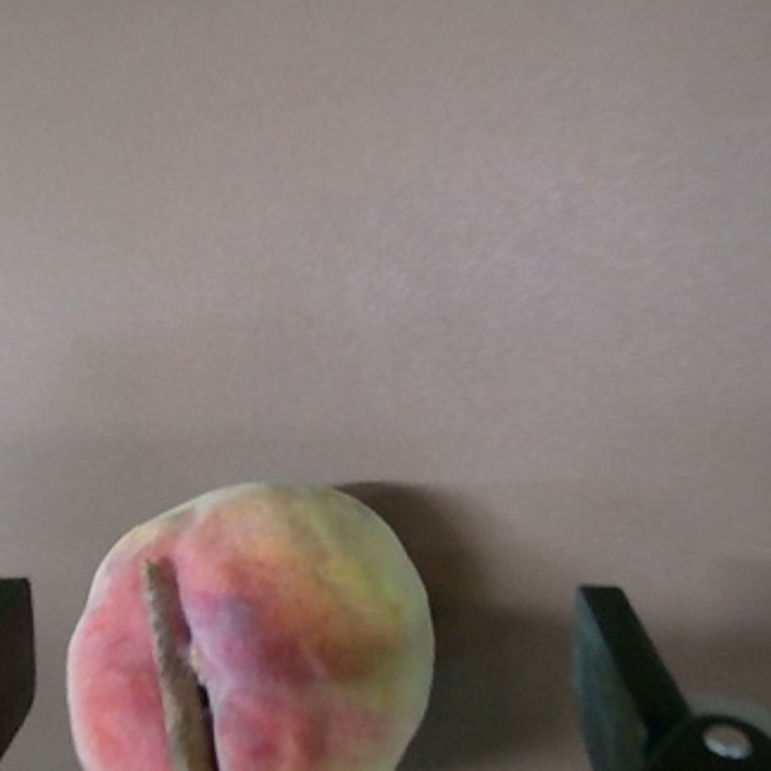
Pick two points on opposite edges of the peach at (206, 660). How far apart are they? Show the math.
Real size ≈ 7.6 cm
Endpoints: (67, 664), (431, 654)
Apparent size = √((431 − 67)² + (664 − 654)²) = 364 px
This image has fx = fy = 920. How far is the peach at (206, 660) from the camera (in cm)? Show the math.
Depth = focal length × real size / apparent size = 920 × 7.6 / 364 = 19.2 cm
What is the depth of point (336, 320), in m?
0.243
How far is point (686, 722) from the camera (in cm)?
10.9
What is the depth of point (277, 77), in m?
0.258
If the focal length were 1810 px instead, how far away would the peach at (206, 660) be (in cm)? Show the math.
Depth = focal length × real size / apparent size = 1810 × 7.6 / 364 = 37.8 cm
